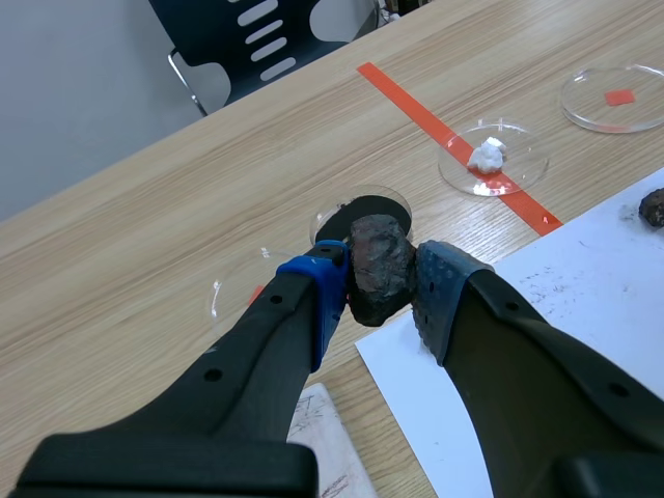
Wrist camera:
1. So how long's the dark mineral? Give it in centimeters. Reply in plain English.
The estimated length of the dark mineral is 3.5 cm.
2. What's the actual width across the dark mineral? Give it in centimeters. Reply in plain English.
Measured across, the dark mineral comes to 2.1 cm.
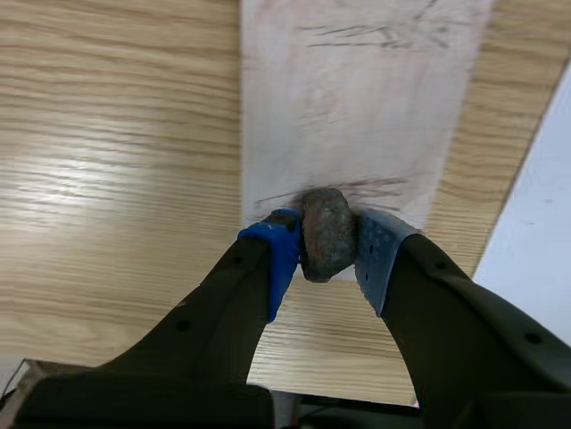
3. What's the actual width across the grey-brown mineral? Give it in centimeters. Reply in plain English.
Measured across, the grey-brown mineral comes to 2.0 cm.
